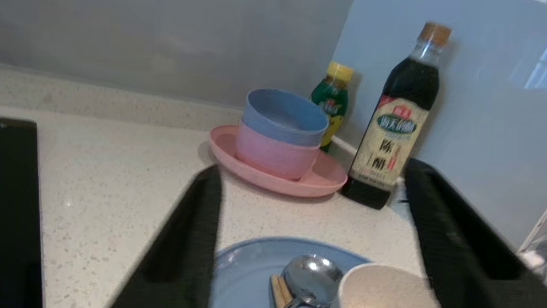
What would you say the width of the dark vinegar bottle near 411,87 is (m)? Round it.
Approximately 0.07 m.
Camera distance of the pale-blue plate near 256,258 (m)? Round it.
Approximately 0.28 m.
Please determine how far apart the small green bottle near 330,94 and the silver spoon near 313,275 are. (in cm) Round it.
Approximately 38 cm.
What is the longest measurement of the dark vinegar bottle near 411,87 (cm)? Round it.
Approximately 25 cm.
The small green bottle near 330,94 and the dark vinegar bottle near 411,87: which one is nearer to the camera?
The dark vinegar bottle.
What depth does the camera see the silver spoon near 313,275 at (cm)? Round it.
Approximately 28 cm.
